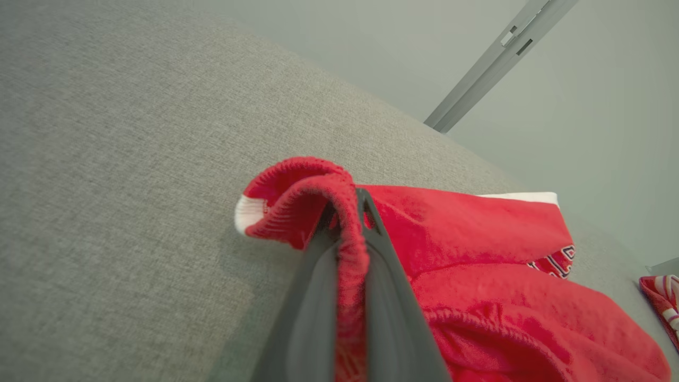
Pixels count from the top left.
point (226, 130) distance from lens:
0.17 metres
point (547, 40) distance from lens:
0.50 metres
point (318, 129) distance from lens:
0.21 metres
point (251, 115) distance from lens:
0.19 metres
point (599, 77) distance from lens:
0.52 metres
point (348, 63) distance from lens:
0.58 metres
